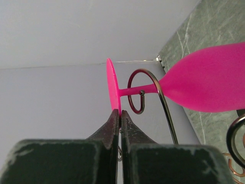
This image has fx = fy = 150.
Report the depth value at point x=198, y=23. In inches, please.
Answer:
17.1 inches
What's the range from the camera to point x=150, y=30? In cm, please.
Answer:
46.9 centimetres
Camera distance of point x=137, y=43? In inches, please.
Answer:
19.9 inches
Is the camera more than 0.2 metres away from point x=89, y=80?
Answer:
yes
